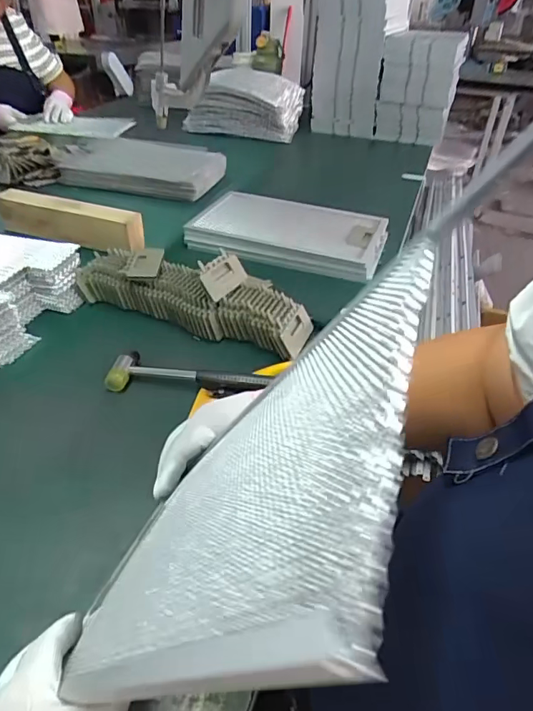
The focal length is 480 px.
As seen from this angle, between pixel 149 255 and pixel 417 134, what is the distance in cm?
111.9

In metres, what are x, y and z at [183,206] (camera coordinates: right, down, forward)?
(-0.173, -0.311, 1.011)

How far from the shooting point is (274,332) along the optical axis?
0.62 metres

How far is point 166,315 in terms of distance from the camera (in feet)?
2.21

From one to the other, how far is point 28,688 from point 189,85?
0.47 meters

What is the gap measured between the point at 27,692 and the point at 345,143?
5.096ft

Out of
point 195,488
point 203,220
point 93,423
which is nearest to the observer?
point 195,488

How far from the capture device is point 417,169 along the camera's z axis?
1543 millimetres

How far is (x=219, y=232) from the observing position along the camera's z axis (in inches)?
32.91

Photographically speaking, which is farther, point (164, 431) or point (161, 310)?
point (161, 310)

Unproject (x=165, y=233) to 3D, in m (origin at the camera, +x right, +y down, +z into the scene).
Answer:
(-0.219, -0.265, 1.052)

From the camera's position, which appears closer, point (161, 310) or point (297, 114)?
point (161, 310)

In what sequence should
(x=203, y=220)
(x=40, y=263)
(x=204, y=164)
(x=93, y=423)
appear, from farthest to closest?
1. (x=204, y=164)
2. (x=203, y=220)
3. (x=40, y=263)
4. (x=93, y=423)

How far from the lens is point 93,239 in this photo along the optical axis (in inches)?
33.02

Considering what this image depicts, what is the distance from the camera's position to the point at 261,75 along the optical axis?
1.38 metres

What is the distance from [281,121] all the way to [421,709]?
146.8 centimetres

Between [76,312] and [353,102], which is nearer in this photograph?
[76,312]

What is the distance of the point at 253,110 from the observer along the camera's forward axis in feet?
4.45

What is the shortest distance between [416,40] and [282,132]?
1.461ft

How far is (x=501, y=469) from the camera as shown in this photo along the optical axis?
24.3 cm

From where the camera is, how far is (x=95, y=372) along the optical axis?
23.69 inches

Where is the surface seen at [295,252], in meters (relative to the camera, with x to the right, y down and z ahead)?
(0.048, -0.170, 0.800)

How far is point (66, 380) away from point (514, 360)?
0.48m
